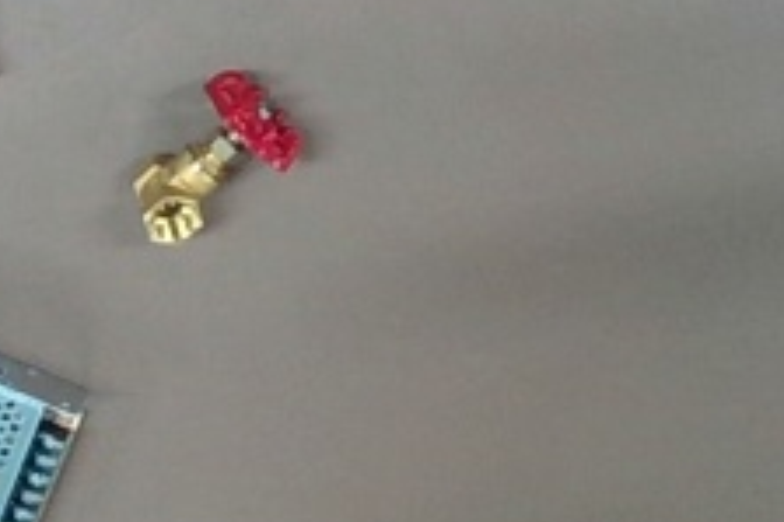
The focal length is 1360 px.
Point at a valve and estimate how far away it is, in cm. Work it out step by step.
Location: (180, 183)
Opposite edges: (138, 201), (273, 108)
Span in the image = √((273 - 138)² + (201 - 108)²) = 164 px
Real span ≈ 7.3 cm
Depth = focal length × real span / span in the image = 1360 × 7.3 / 164 = 60.5 cm
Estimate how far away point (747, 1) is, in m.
0.605
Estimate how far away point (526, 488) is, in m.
0.641
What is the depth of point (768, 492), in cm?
64.2
